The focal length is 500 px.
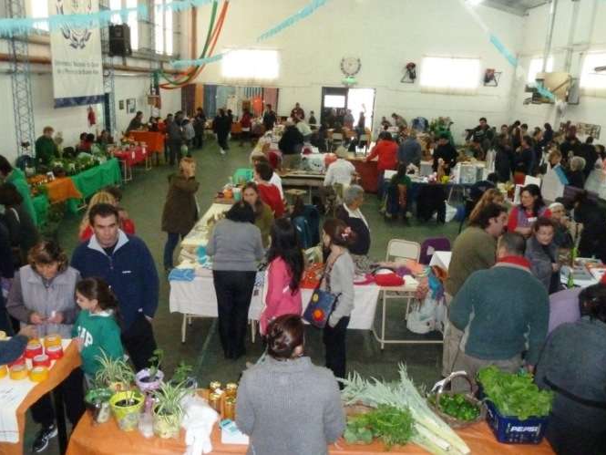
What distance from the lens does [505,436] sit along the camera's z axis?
238 cm

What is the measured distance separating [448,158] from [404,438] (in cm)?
850

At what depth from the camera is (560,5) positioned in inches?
570

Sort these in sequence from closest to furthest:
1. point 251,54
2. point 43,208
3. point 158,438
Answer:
point 158,438
point 43,208
point 251,54

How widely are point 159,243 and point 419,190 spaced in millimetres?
4605

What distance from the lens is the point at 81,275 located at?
297cm

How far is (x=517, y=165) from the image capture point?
9944 millimetres

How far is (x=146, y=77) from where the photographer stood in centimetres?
1534

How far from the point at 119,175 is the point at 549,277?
884 centimetres

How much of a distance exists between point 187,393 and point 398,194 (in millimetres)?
6892

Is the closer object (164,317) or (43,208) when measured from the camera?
(164,317)

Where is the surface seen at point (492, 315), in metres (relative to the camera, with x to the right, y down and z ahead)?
(1.05, 0.49, 2.80)

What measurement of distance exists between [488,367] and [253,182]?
2987 millimetres

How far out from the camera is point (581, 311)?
257 cm

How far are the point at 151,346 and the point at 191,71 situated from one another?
14940mm

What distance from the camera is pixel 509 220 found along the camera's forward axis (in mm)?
5116

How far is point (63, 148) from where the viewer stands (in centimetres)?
1024

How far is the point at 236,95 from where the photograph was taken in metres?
20.0

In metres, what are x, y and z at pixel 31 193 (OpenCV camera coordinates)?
(-3.80, -0.47, 6.89)

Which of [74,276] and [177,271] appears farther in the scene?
[177,271]

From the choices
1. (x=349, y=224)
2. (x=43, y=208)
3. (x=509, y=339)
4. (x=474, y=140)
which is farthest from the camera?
(x=474, y=140)

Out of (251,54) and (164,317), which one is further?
(251,54)

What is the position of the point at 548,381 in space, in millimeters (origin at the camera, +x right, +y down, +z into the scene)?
(1281, 805, 2646)
